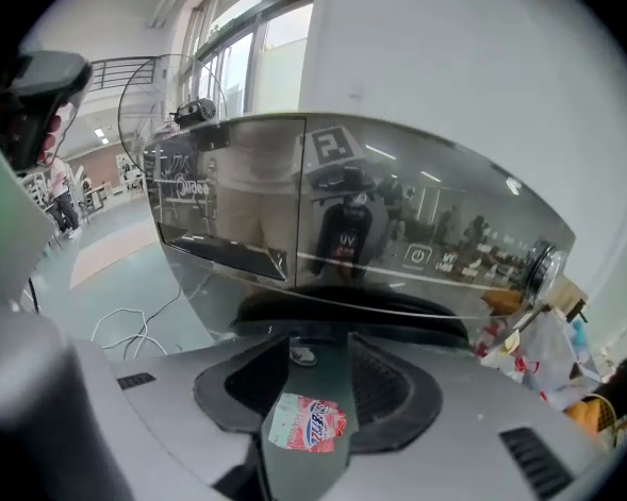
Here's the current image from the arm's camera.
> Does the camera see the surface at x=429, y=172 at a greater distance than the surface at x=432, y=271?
no
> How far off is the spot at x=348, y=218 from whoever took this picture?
It's 11.3 centimeters away.
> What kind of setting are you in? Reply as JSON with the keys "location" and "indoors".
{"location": "large room with windows and work areas", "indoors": true}
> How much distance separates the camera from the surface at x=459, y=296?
11.3 centimeters, roughly.
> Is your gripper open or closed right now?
Your gripper is open, with a gap between its two fingers.
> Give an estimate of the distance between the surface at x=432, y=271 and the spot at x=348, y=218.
Around 8.1 centimeters.
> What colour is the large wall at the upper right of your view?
White
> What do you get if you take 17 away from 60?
43
